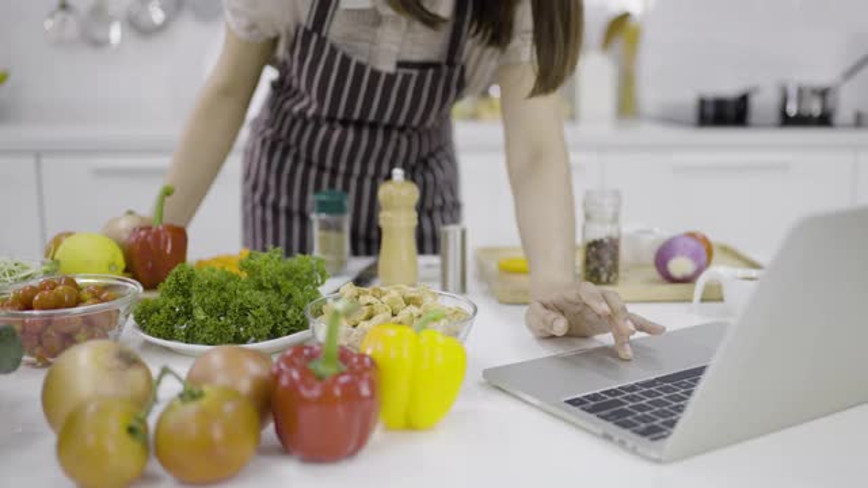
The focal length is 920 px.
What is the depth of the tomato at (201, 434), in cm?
68.1
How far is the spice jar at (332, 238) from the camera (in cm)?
145.1
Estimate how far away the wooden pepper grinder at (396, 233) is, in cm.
133.5
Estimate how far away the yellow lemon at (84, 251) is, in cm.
121.5
